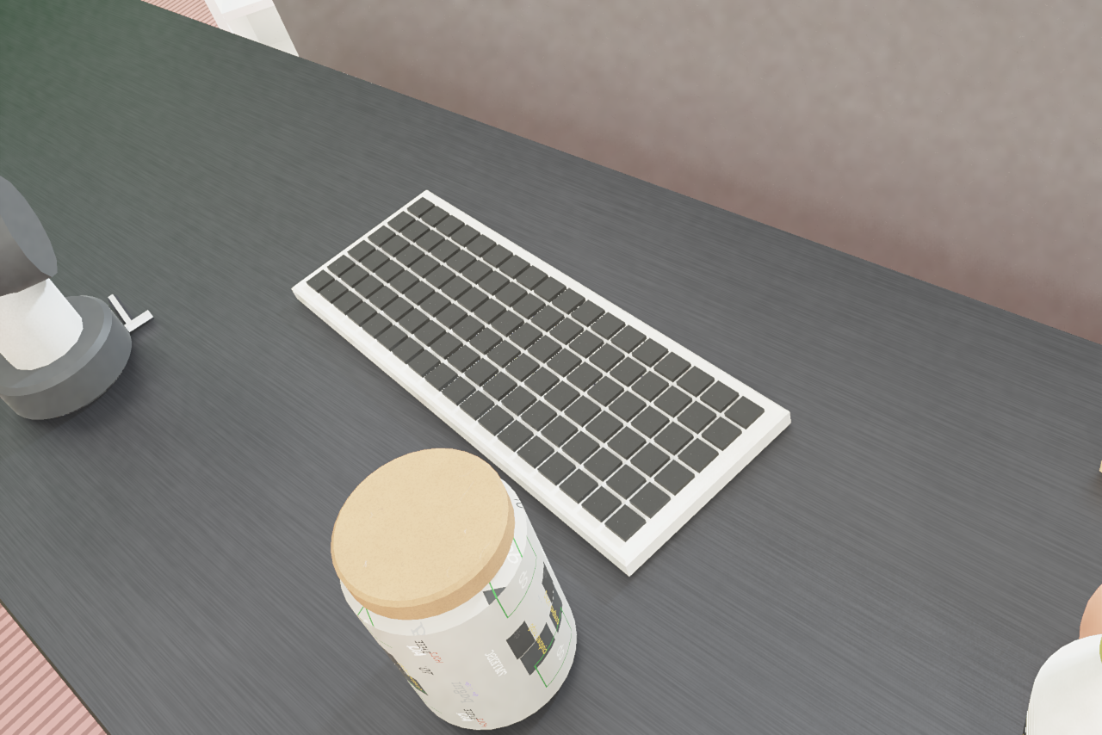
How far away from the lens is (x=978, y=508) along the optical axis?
1.757 feet

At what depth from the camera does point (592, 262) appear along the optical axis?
729 millimetres

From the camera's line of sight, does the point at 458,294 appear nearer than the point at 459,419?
No

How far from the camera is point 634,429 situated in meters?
0.605

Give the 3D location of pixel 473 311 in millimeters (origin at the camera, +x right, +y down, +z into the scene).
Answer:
(-52, -38, 703)

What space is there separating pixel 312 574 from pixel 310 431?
111 millimetres

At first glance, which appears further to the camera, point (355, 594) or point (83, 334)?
point (83, 334)

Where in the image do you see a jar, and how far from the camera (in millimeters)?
(455, 587), 432 millimeters

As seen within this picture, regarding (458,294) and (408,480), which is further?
(458,294)

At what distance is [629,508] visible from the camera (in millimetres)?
566

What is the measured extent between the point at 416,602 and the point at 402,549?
27 mm

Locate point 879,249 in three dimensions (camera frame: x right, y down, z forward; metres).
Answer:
(0.334, -0.120, 1.069)

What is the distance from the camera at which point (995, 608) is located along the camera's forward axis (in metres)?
0.499

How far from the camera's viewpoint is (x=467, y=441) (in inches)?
25.54

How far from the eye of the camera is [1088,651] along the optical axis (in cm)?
32.3

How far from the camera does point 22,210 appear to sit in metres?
0.713

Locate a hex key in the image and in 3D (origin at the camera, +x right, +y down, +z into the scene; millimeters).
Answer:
[127,317], at (-324, -39, 805)

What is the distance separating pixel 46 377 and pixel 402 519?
402mm

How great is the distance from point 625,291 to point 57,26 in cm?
88.1
